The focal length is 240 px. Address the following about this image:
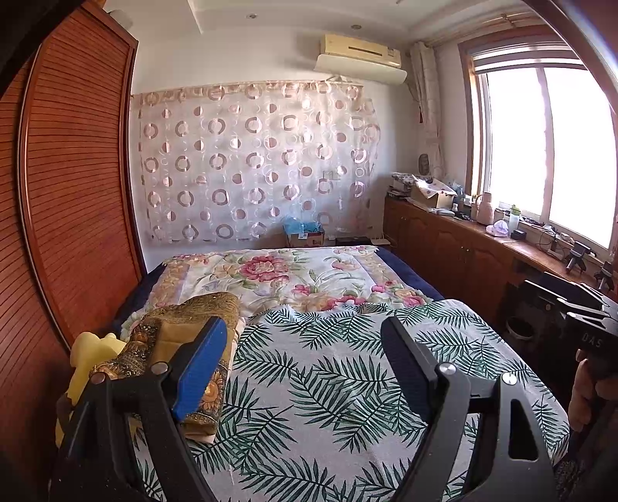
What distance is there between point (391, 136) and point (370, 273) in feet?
5.051

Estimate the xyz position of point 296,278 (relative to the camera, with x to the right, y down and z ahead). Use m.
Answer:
(-0.034, 0.090, 1.174)

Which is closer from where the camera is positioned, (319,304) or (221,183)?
(319,304)

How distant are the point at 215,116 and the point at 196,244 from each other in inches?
44.97

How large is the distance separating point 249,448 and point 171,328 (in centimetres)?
20.8

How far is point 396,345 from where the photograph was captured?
95mm

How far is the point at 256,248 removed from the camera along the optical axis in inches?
83.45

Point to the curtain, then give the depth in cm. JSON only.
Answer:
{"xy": [251, 162], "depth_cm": 185.0}

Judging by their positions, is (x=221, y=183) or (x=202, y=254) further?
(x=221, y=183)

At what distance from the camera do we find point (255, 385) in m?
0.311

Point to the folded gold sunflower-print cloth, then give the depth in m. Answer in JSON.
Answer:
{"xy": [182, 332], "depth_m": 0.311}

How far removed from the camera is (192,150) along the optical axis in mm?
1693

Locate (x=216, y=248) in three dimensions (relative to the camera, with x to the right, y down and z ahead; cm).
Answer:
(-77.9, -10.5, 204.9)

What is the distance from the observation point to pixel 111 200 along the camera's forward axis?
813mm

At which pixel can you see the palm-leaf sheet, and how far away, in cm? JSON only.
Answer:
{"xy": [348, 371], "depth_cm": 33.8}

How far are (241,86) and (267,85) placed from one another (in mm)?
226

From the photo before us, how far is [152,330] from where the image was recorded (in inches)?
12.34

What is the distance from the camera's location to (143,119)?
1.462 meters

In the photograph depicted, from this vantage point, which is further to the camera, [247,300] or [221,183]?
[221,183]

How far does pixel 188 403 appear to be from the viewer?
0.066 metres
